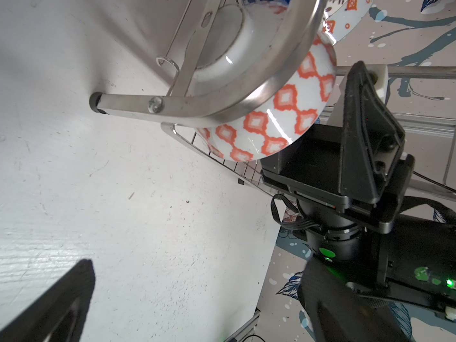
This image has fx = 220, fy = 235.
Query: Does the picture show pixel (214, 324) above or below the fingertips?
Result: Pixel (214, 324) appears below the fingertips in the picture.
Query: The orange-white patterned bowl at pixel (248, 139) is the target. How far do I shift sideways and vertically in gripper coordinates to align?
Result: It's 34 millimeters right and 29 millimeters up.
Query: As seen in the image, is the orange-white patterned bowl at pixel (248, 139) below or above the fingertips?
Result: In the image, the orange-white patterned bowl at pixel (248, 139) is above the fingertips.
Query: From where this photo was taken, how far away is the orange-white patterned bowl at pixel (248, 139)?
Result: Roughly 137 millimeters.
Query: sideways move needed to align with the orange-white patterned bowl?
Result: 34 millimeters right, approximately.
